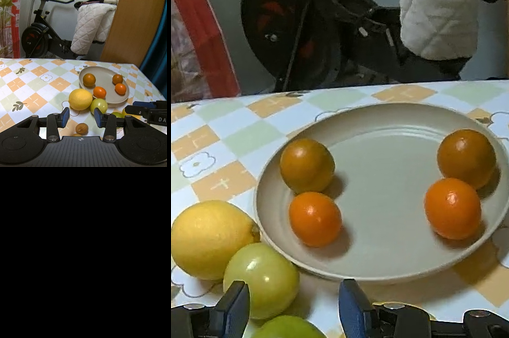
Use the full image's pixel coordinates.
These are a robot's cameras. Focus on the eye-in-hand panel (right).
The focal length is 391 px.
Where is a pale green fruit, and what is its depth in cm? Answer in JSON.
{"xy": [261, 280], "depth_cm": 22.3}
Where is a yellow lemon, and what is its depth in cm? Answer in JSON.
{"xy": [212, 240], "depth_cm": 25.0}
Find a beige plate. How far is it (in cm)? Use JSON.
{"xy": [381, 261], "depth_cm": 25.0}
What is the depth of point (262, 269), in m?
0.226
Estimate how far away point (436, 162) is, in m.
0.301
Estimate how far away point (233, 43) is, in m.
1.484
